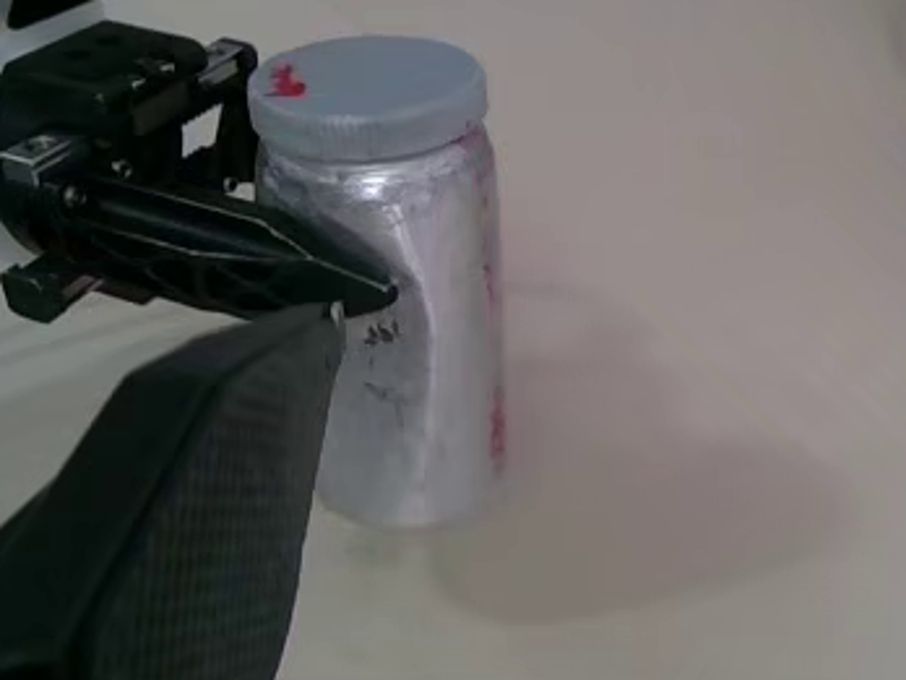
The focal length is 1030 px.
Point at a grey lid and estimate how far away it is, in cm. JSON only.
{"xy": [368, 97], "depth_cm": 23.6}
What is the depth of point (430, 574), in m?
0.28
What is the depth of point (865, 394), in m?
0.35
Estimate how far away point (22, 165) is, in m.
0.23
